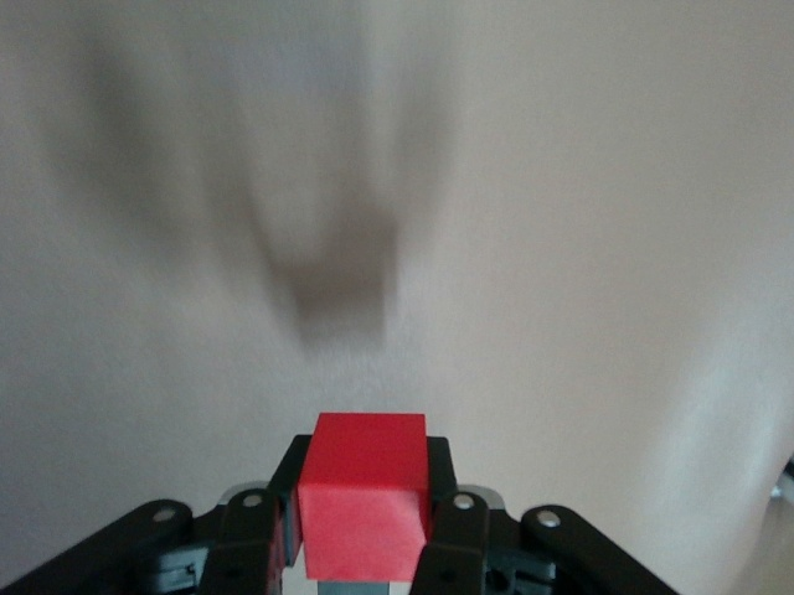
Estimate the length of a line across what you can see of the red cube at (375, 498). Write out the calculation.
True span ≈ 3.3 cm
Endpoints: (298, 498), (428, 498)
Span in pixels = 428 - 298 = 130 px
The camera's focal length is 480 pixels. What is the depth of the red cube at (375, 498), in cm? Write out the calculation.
Distance from the camera = focal length × true span / span in pixels = 480 × 3.3 / 130 = 12.2 cm
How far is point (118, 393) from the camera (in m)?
0.196
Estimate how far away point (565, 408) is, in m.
0.242
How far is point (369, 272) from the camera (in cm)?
19.2
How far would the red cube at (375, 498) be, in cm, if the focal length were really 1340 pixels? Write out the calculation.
Distance from the camera = focal length × true span / span in pixels = 1340 × 3.3 / 130 = 34.0 cm
